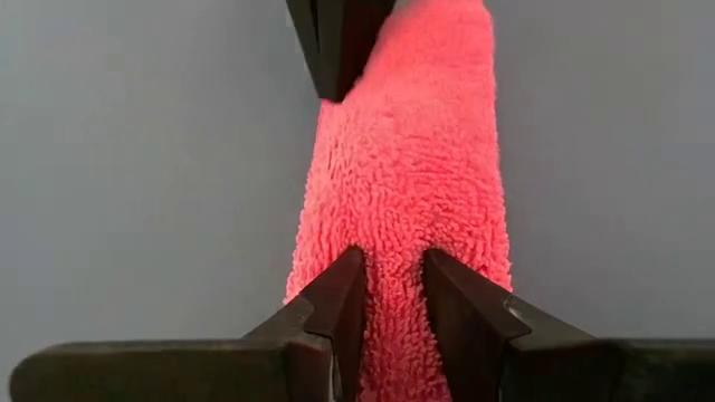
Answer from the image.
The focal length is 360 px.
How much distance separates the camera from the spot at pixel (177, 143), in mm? about 147 mm
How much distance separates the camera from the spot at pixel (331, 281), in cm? about 8.2 cm
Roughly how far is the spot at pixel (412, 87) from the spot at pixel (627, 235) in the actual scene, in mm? about 83 mm
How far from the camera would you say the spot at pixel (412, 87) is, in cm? about 11.2 cm
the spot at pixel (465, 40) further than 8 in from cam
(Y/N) N
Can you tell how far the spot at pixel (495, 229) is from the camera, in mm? about 102 mm
